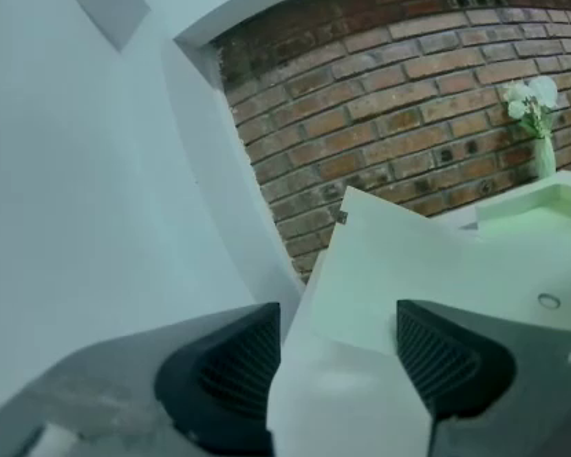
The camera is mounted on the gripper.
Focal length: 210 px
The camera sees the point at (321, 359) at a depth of 26.3 cm.
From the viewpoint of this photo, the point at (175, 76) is 40.0 cm away.
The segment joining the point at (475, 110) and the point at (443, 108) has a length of 9.4 cm.
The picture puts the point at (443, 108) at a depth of 36.2 cm.
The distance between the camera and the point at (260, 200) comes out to 59.6 cm.
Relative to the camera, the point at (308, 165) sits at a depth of 52.8 cm.
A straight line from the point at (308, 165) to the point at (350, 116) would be 16.7 cm long.
